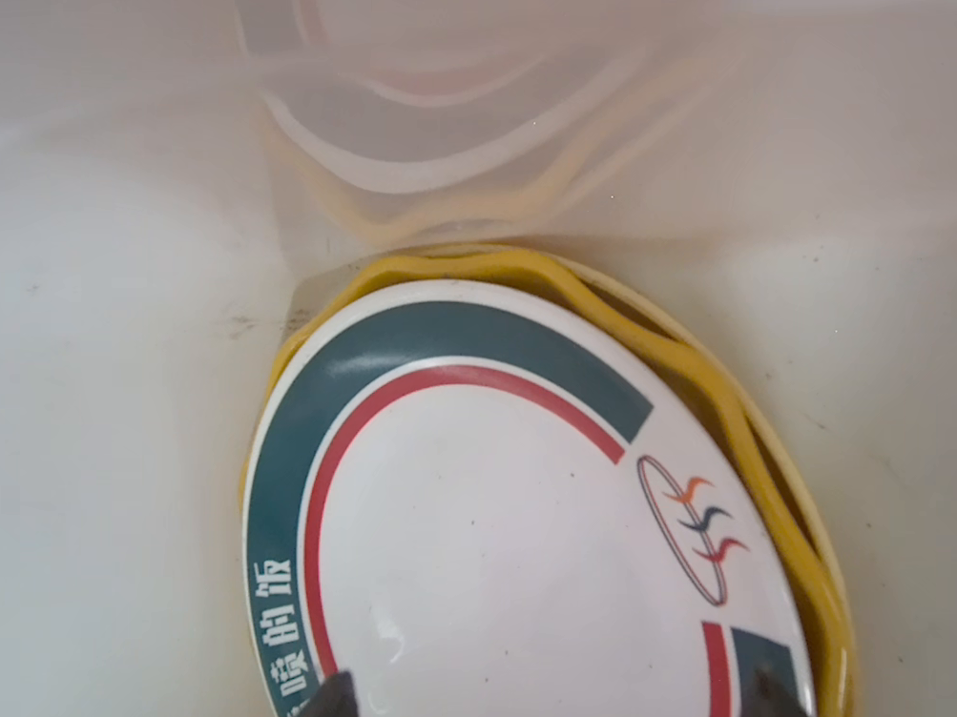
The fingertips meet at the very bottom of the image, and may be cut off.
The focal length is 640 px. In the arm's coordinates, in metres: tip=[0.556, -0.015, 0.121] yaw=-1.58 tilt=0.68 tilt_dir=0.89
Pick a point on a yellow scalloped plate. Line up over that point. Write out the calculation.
Yellow scalloped plate: at (742, 419)
Where the gripper would land: (682, 562)
Offset right in the picture ≈ 0.012 m
Offset up in the picture ≈ 0.030 m
Picture right, in the arm's axes = (cos(yaw), sin(yaw)) = (cos(-1.58), sin(-1.58)) = (-0.009, -1.000)
Picture up, in the arm's axes = (-sin(yaw), cos(yaw)) = (1.000, -0.009)
Move = offset right · picture right + offset up · picture up = 0.012 · (-0.009, -1.000) + 0.030 · (1.000, -0.009) = (0.030, -0.012) m
Goal = tip + move = (0.556, -0.015) + (0.030, -0.012) = (0.586, -0.027) m
Distance to move = √(0.030² + (-0.012)²) = 0.032 m
Lined up to begin with (within 0.02 m)? 0.032 ≥ 0.02, so no
